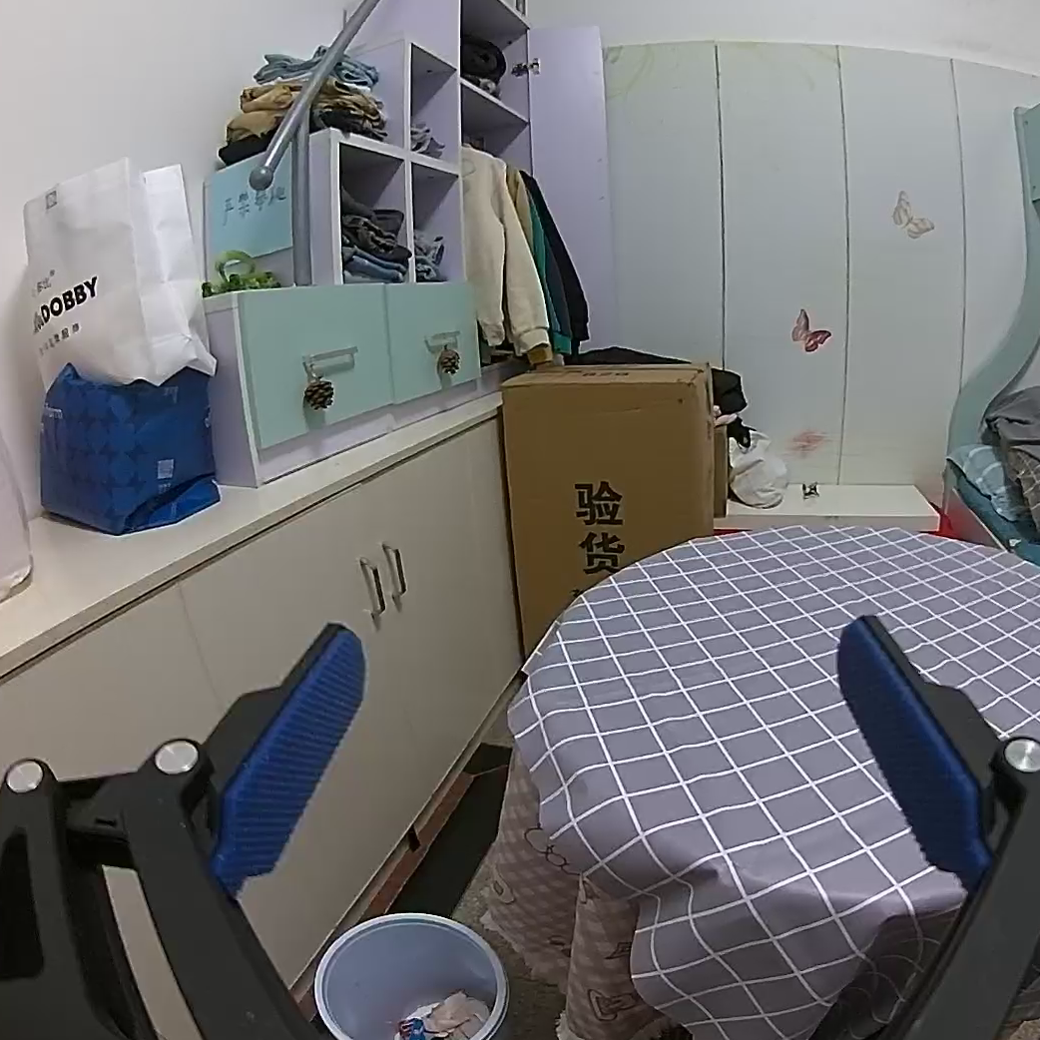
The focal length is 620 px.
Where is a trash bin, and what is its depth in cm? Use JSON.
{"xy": [395, 963], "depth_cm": 62.2}
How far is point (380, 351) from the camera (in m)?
1.111
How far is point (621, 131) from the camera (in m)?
1.819
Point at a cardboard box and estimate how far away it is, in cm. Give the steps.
Pixel: (606, 450)
Opposite edges: (510, 511), (713, 495)
Size in the image = sqrt((713 - 510)**2 + (511 - 495)**2) = 204 px
True size ~ 47.0 cm
Depth = focal length * true size / size in the image = 620 * 47.0 / 204 = 142.8 cm
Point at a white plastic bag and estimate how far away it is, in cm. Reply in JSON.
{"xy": [113, 265], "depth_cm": 59.6}
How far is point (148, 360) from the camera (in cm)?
62.4
